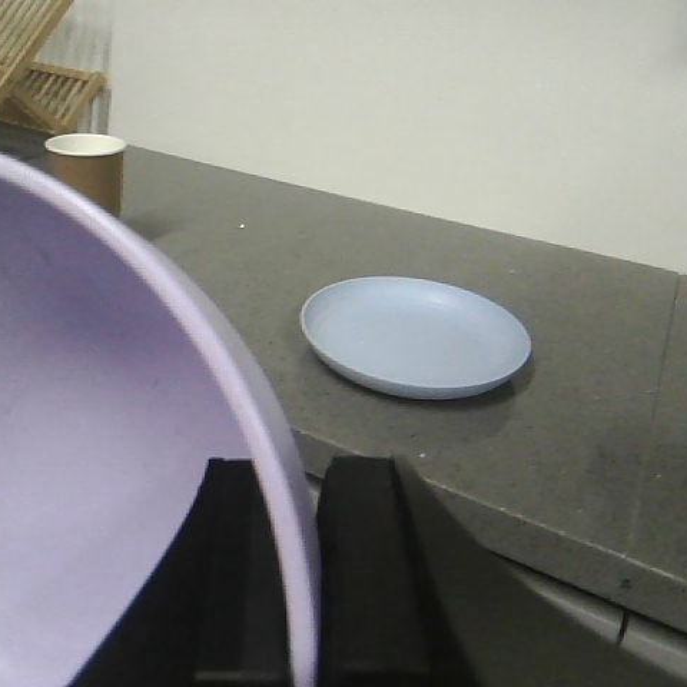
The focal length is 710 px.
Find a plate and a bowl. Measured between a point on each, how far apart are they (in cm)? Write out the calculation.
Plate: at (417, 337), depth ≈ 72.6 cm
Bowl: at (20, 428), depth ≈ 15.6 cm
Offset in the image plane ≈ 17.7 cm
Depth offset = 72.6 - 15.6 = 57.0 cm
Straight-line distance = √(offset in the image plane² + depth offset²) = √(17.7² + 57.0²) = 59.7 cm
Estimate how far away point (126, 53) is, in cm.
127.1
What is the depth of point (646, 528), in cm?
50.6
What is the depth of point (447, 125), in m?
1.041
